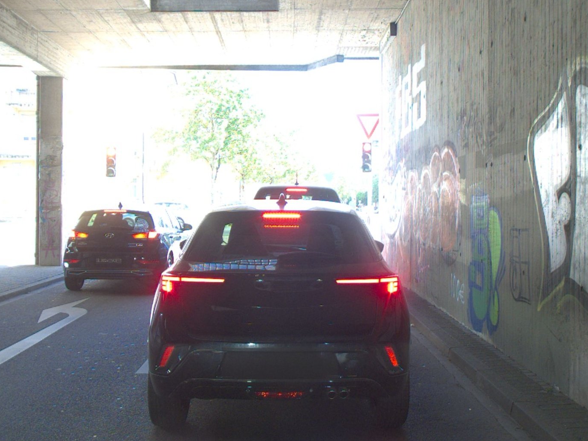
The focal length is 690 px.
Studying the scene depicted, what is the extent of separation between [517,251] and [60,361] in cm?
452

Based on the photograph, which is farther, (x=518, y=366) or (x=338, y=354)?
(x=518, y=366)

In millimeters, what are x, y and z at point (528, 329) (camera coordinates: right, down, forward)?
(2142, 947, 6291)

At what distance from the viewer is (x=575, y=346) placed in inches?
208

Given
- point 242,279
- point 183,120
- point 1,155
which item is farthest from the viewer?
point 183,120

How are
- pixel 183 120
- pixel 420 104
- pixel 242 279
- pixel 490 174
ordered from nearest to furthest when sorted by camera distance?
pixel 242 279 < pixel 490 174 < pixel 420 104 < pixel 183 120

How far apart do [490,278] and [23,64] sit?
34.9ft

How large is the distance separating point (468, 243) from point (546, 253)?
246 centimetres

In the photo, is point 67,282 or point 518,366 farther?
point 67,282

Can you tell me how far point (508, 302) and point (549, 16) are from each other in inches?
104

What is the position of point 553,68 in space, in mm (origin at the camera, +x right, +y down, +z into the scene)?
(2164, -1205, 5696)

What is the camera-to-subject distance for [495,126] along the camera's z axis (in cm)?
721

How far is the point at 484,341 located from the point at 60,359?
4.38m

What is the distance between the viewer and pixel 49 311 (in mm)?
9707

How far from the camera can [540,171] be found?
6001 mm

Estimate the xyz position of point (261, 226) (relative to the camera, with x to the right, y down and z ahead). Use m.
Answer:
(-0.22, 0.04, 4.75)

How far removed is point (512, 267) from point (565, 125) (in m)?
1.73

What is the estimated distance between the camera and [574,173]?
527cm

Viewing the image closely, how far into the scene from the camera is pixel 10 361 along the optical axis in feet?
22.2

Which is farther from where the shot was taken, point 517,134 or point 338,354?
point 517,134

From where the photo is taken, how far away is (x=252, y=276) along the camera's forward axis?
4247 millimetres

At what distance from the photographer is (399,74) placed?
13.3m

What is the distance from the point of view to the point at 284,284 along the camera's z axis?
422 centimetres
